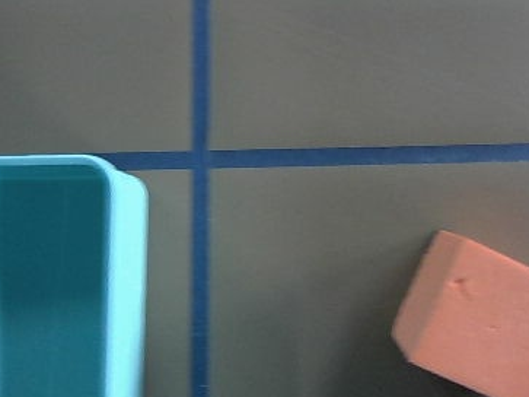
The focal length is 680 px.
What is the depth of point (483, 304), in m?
0.308
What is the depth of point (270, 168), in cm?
37.1
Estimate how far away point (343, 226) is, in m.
0.369
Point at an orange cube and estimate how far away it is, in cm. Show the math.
Position in the image: (486, 320)
Edges: (461, 383), (515, 260)
Size in pixels = sqrt((515 - 461)**2 + (383 - 260)**2) = 134 px
Real size ~ 6.0 cm
Distance from the camera = focal length * real size / size in pixels = 680 * 6.0 / 134 = 30.4 cm
